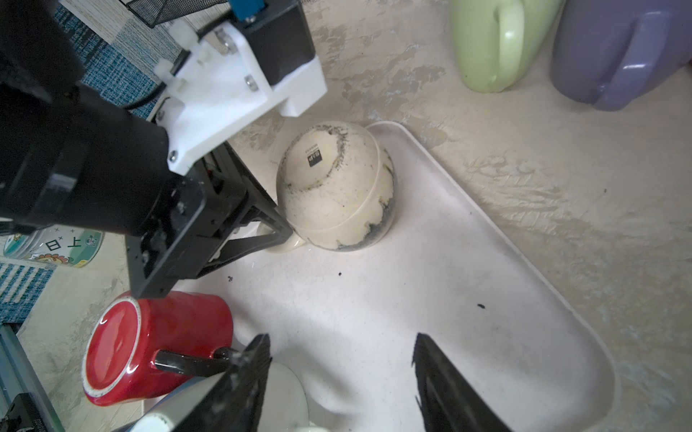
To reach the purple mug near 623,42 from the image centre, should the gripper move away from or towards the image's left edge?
Away from
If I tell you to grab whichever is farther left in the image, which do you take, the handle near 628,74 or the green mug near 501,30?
The green mug
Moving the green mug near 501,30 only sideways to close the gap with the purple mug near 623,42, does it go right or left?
Right
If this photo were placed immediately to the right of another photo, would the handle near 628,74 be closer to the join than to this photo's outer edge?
No
